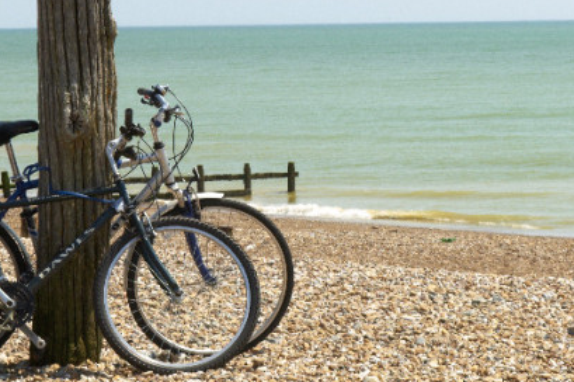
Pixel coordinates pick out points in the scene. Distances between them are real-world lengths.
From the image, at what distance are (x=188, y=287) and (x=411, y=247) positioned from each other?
11.5 meters

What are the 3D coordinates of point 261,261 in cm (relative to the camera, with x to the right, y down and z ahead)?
(-14, 41, 760)

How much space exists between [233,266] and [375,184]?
23897 millimetres

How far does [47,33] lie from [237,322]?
1918mm

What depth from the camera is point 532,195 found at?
1094 inches

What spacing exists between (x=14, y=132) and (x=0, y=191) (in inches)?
858

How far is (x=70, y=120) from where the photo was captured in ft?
23.4

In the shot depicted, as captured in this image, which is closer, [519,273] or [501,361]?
[501,361]

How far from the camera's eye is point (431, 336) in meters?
8.09

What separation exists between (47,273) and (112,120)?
2.98ft

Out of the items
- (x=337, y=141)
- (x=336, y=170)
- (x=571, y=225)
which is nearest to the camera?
(x=571, y=225)

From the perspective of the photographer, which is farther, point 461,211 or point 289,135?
point 289,135

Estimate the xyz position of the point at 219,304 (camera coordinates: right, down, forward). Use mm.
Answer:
(-368, 624, 7253)

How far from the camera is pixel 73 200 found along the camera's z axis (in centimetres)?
721

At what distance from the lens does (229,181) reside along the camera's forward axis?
97.3ft

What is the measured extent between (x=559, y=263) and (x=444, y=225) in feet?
20.6

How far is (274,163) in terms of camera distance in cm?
3612

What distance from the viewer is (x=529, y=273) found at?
1605cm

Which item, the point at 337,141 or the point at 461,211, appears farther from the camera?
the point at 337,141

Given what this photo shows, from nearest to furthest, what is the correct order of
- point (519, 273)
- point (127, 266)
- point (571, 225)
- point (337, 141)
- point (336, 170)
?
point (127, 266) < point (519, 273) < point (571, 225) < point (336, 170) < point (337, 141)

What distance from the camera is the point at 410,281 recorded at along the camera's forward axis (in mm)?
10464

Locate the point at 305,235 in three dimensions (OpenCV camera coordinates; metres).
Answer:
(0.29, 0.68, 20.07)

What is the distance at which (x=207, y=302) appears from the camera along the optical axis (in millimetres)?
7248
